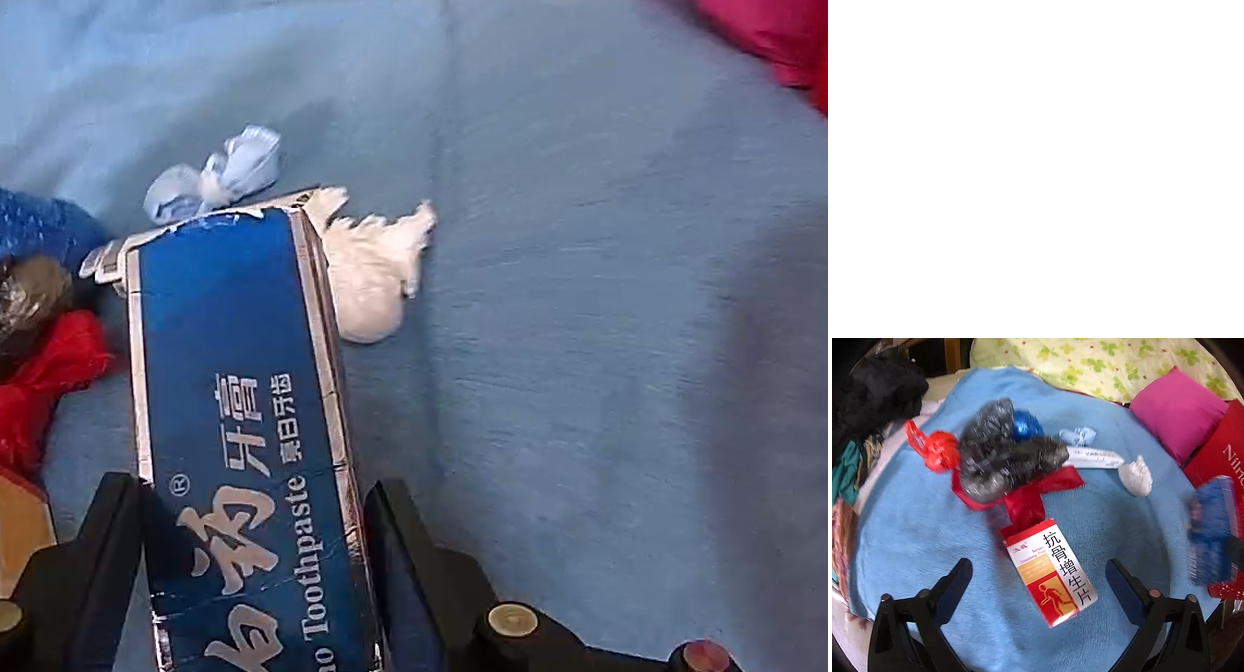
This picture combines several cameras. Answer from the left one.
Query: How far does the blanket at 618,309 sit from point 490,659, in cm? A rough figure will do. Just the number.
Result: 21
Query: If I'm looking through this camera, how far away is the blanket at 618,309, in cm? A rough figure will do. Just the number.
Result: 26
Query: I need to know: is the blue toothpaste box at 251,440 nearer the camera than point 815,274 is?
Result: Yes.
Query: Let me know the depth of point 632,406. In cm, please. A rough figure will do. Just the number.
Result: 24
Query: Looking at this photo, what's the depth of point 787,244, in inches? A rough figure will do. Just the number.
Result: 11
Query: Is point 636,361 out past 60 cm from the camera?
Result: No.
